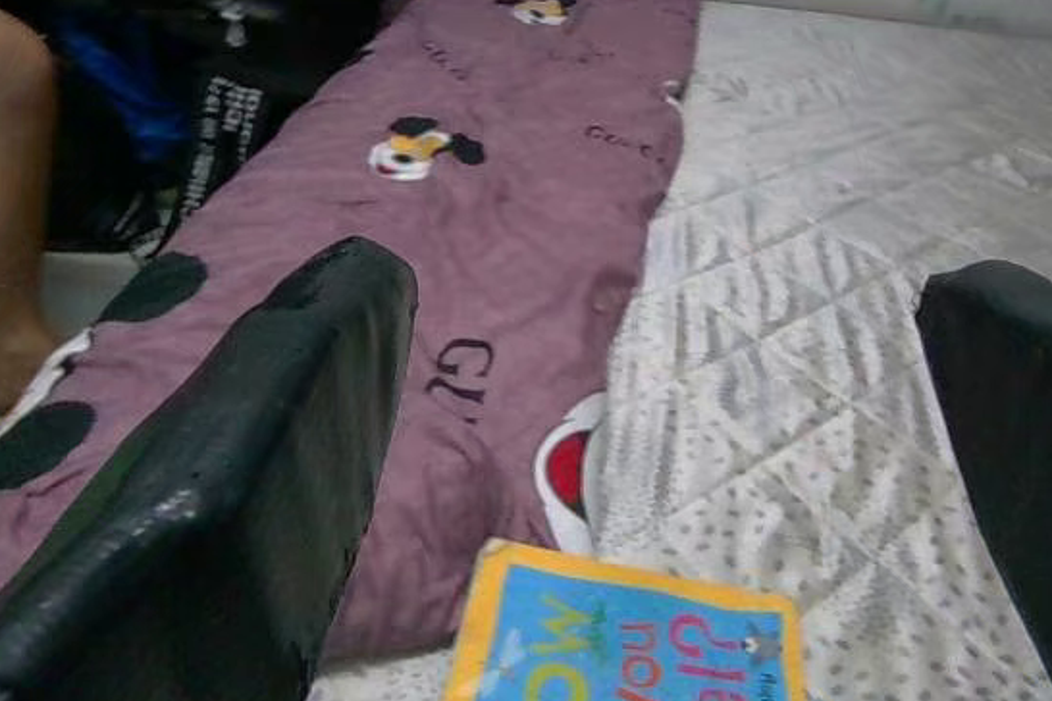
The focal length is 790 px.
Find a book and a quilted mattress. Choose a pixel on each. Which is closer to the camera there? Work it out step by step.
Book: at (571, 636), depth ~ 42.5 cm
Quilted mattress: at (866, 158), depth ~ 95.6 cm
Comparison: 42.5 < 95.6
Closer to the camera: book
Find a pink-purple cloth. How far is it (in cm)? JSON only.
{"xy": [498, 141], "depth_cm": 86.7}
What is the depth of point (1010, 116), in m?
1.10
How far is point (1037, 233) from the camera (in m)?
0.84
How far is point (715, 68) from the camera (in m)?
1.16
